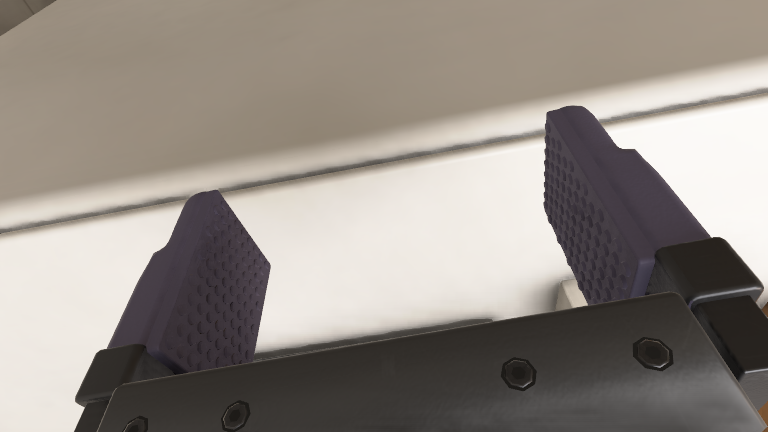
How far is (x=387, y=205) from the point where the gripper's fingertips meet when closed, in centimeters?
9.0

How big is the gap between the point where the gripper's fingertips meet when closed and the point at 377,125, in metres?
0.09

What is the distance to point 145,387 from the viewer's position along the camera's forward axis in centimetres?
7.3

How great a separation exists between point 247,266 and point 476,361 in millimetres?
91

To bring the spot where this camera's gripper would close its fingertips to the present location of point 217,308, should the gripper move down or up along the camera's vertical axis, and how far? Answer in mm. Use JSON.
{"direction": "down", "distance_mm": 30}

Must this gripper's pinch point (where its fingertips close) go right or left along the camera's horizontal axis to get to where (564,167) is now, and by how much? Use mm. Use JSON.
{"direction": "right", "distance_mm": 43}

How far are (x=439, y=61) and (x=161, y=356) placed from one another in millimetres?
222

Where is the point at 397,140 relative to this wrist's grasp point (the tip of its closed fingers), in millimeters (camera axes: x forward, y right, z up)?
(79, 5, 32)

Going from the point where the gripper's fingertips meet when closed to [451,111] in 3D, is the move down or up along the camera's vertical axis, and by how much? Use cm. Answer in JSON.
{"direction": "up", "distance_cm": 4.8}

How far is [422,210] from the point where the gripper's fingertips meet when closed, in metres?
0.10

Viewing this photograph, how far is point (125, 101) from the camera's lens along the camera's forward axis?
0.968 ft

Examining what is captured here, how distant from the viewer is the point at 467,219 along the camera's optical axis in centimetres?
23.3

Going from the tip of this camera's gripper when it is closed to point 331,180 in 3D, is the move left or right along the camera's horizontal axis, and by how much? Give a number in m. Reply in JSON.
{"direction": "left", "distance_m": 0.027}

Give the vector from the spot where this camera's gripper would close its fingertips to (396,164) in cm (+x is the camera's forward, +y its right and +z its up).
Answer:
(7.5, 0.5, 2.0)

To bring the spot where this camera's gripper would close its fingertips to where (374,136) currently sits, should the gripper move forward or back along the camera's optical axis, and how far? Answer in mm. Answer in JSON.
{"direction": "forward", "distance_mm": 81}

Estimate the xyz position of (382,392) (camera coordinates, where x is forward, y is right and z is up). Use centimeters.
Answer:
(6.2, 0.0, -2.6)

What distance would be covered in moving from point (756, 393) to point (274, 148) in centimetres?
20.1

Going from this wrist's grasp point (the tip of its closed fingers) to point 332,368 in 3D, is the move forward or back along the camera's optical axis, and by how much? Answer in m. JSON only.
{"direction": "back", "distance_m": 0.064}

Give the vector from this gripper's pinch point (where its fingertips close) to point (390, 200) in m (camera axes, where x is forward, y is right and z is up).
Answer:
(0.088, 0.002, 0.003)

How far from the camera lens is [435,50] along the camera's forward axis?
0.27 m
